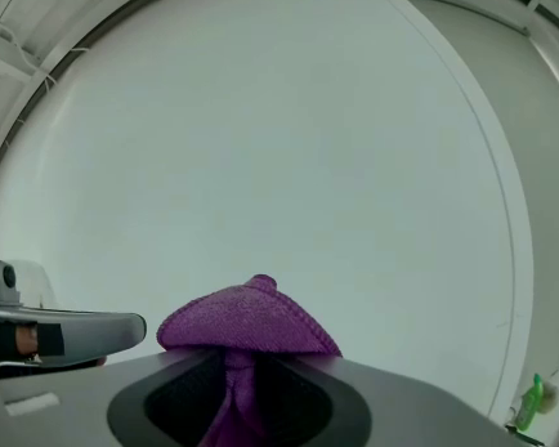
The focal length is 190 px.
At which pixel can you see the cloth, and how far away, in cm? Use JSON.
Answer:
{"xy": [240, 331], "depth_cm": 8.6}

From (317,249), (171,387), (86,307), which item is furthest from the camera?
(86,307)

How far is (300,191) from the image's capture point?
38.4cm

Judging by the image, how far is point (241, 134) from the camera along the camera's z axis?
418mm

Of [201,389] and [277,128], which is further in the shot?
[277,128]

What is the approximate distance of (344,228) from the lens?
1.191 ft

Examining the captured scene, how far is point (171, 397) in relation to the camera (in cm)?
4.8

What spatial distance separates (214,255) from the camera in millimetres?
388

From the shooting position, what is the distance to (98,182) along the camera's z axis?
18.78 inches

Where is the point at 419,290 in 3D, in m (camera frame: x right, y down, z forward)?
(0.271, 0.119, 0.325)

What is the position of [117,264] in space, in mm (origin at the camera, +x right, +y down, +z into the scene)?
(-446, 105, 421)

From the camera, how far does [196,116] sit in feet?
1.454

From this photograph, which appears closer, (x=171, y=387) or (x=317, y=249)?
(x=171, y=387)

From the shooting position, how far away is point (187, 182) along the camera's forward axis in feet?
1.377

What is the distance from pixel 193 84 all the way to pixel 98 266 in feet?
2.000

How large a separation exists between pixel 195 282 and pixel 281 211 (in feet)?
0.789

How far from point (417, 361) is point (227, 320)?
1.446 ft

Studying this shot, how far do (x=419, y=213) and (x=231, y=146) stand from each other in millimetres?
409
